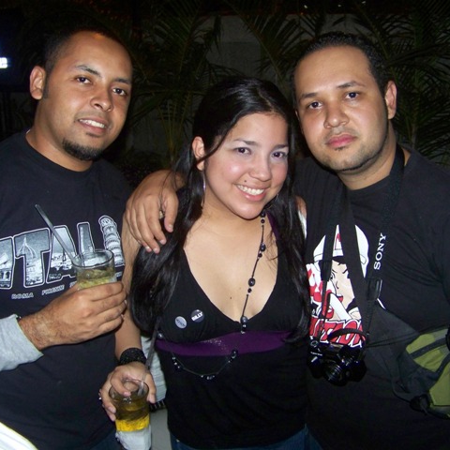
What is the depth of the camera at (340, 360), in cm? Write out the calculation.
Endpoints: (308, 363), (365, 364)
True size ≈ 10.4 cm
Size in the image = √((365 - 308)² + (364 - 363)²) = 57 px
Focal length ≈ 620 px
Depth = focal length · true size / size in the image = 620 · 10.4 / 57 = 113.1 cm
